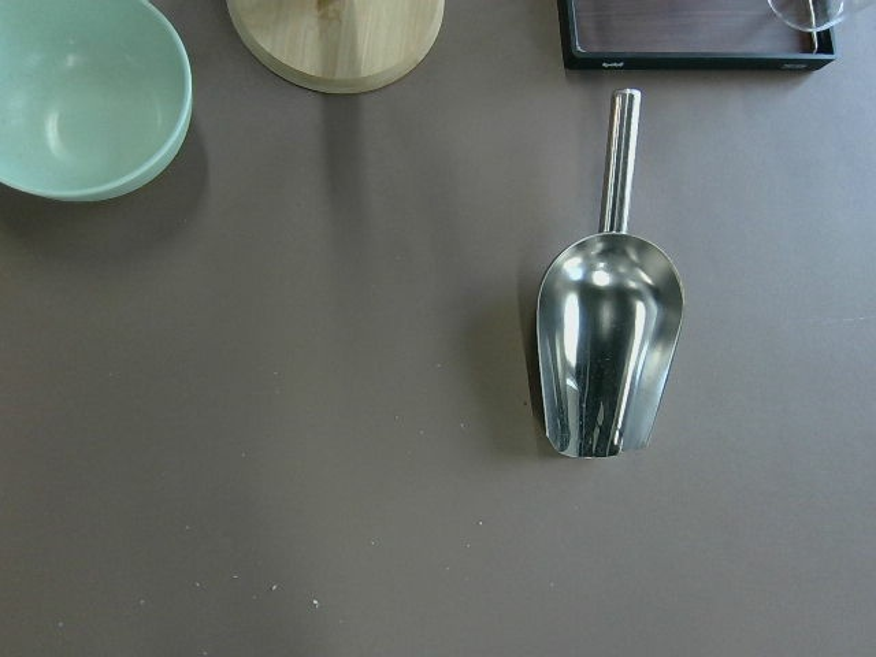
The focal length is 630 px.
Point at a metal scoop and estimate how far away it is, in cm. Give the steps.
Position in the image: (609, 294)
Edges: (609, 132), (609, 455)
Size in the image = 455 - 132 = 323 px
Actual size ~ 20.9 cm
Depth = focal length * actual size / size in the image = 630 * 20.9 / 323 = 40.8 cm
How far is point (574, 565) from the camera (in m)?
0.416
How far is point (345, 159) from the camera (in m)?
0.432
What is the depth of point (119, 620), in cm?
37.5
